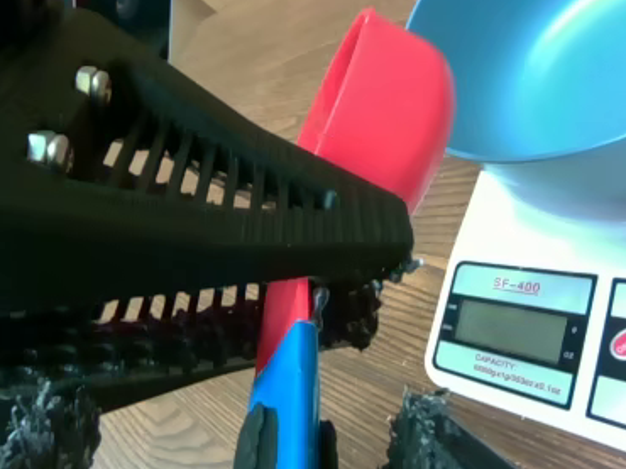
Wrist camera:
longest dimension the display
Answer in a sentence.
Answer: The estimate for the length of the display is 0.046 m.
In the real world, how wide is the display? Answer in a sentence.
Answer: The estimated width of the display is 0.020 m.
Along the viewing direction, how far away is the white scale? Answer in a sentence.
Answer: The photo places the white scale at a depth of 0.210 m.
